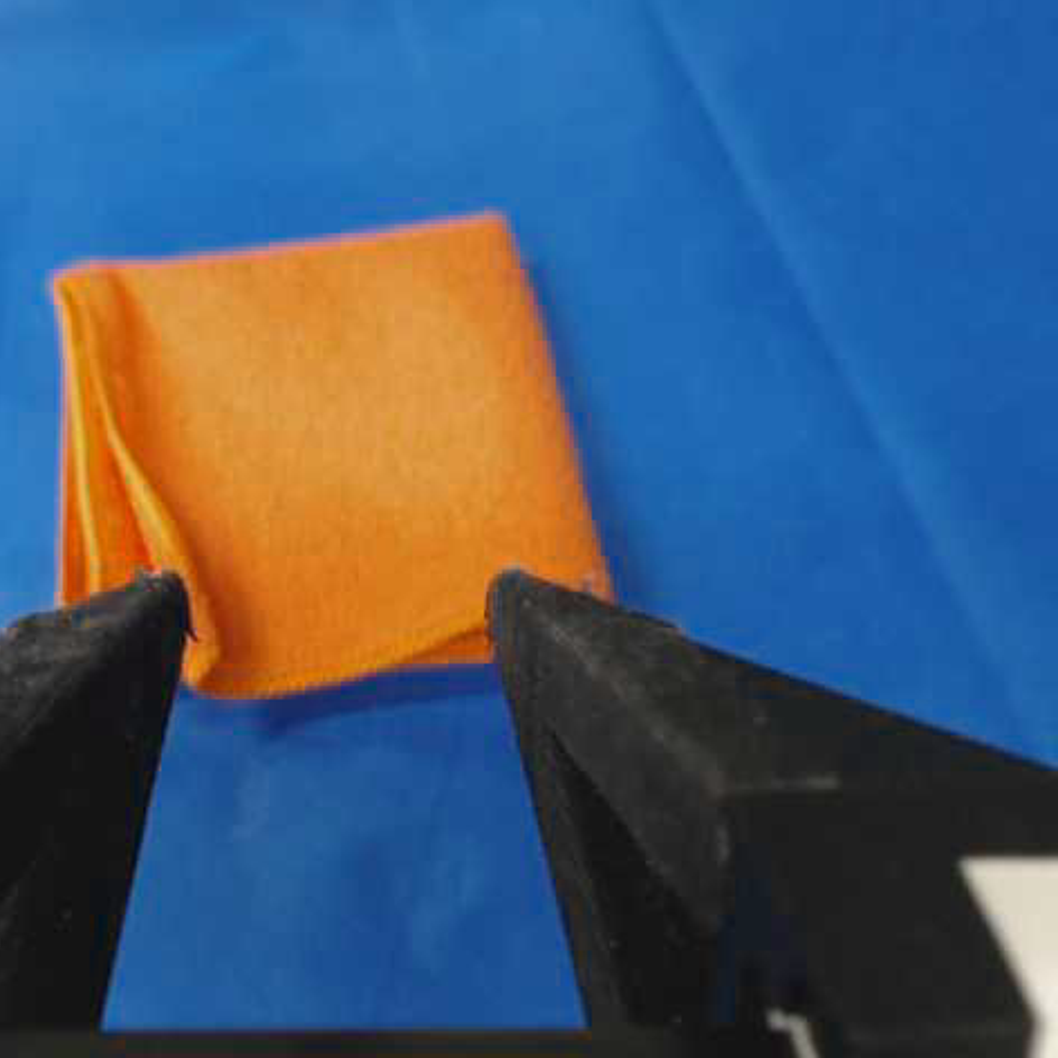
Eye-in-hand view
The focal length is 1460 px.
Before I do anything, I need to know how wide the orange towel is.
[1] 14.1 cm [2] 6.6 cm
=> 1
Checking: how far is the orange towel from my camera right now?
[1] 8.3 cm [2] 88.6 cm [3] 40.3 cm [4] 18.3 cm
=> 3
